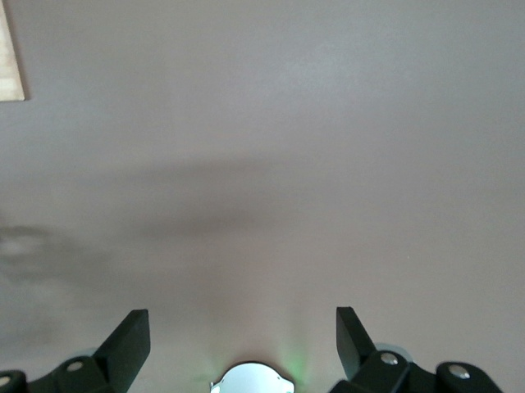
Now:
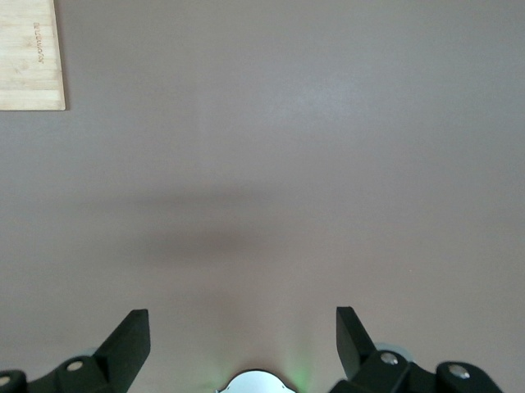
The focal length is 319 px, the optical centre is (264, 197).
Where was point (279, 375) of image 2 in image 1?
[274, 366]
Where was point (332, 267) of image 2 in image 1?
[325, 256]
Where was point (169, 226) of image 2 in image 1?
[150, 220]
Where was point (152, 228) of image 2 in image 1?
[133, 223]
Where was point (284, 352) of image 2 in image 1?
[278, 343]
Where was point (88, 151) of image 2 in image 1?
[55, 145]
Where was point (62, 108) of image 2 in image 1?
[21, 98]
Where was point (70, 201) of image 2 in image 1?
[42, 199]
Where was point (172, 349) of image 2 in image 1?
[164, 344]
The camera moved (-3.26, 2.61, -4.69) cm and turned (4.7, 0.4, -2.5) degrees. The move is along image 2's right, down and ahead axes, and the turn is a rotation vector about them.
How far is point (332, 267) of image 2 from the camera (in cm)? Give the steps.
Match in image 1: (325, 256)
Lens distortion: small
With the camera's turn undone = (325, 256) rotated by (-4.7, -0.4, 2.5) degrees = (321, 286)
Disparity in y = 286 − 267 = 19 px
Pixels from centre = 286 − 197 = 89 px
Depth = (focal length × move down − pixels from centre × move ahead) / disparity = (319 × 2.61 − 89 × (-4.69)) / 19 = (832.59 − (-417.41)) / 19 = 1250 / 19 = 65.8 cm
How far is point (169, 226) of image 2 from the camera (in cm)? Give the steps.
Match in image 1: (150, 220)
Lens distortion: small
With the camera's turn undone = (150, 220) rotated by (-4.7, -0.4, 2.5) degrees = (145, 241)
Disparity in x = 145 − 169 = -24 px
Pixels from centre = 145 − 264 = -119 px
Depth = (focal length × move right − pixels from centre × move ahead) / disparity = (319 × (-3.26) − (-119) × (-4.69)) / (-24) = (-1039.94 − 558.11) / (-24) = -1598.05 / (-24) = 66.6 cm
